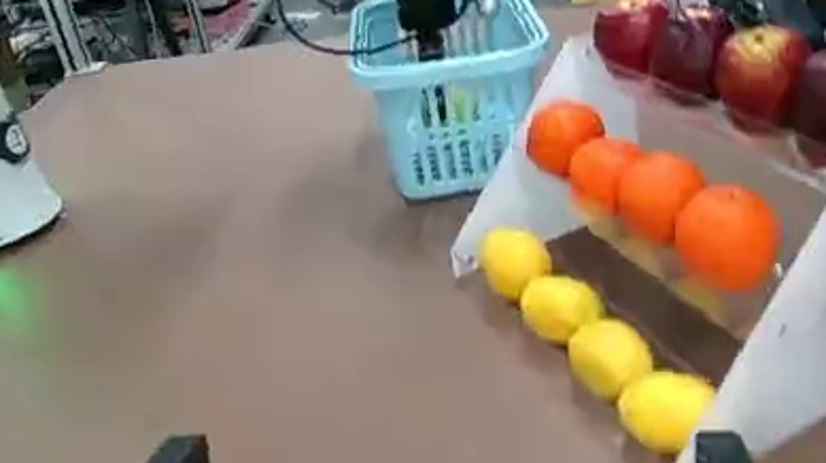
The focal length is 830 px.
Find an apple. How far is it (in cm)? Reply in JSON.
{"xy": [761, 60], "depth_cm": 61.0}
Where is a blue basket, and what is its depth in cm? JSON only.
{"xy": [453, 111], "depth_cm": 93.2}
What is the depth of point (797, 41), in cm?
61.7
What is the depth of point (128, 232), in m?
0.997
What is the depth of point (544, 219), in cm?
84.4
